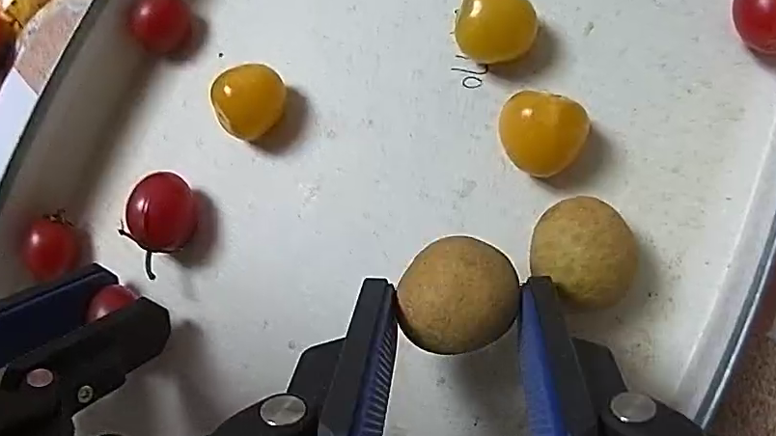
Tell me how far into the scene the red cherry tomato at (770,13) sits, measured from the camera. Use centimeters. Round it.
roughly 14 centimeters

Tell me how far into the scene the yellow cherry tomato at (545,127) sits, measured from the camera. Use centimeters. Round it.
roughly 14 centimeters

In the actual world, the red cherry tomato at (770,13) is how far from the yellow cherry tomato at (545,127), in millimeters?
roughly 69 millimeters

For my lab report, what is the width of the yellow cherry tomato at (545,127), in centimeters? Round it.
roughly 2 centimeters

